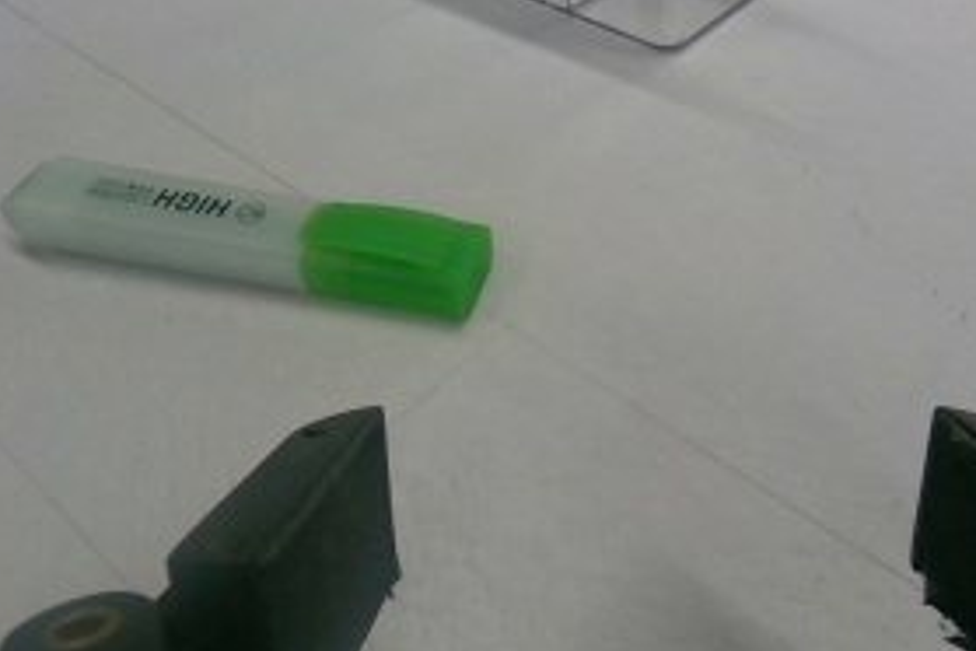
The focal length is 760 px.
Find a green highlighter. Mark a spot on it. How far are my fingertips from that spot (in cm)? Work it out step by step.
Where the fingertips would meet: pixel (646, 456), depth ≈ 11.2 cm
Green highlighter: pixel (390, 257), depth ≈ 17.2 cm
Forward = object depth - fingertip depth = 17.2 - 11.2 = 6.0 cm
Right of the fingertips ≈ -5.3 cm
Down from the fingertips ≈ -4.1 cm
Total distance = √(forward² + right² + down²) = √(6.0² + (-5.3)² + (-4.1)²) = 9.0 cm
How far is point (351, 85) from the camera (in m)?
0.24
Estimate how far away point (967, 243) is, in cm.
19.7
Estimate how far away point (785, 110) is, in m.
0.23
